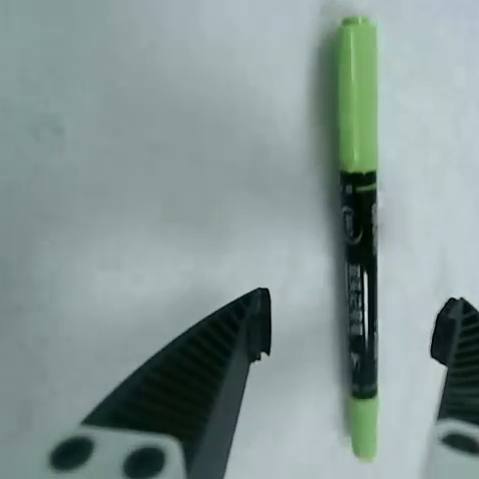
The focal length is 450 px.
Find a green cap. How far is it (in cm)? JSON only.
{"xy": [358, 34], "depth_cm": 13.5}
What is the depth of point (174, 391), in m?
0.10
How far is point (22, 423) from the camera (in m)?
0.19
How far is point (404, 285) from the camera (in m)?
0.17
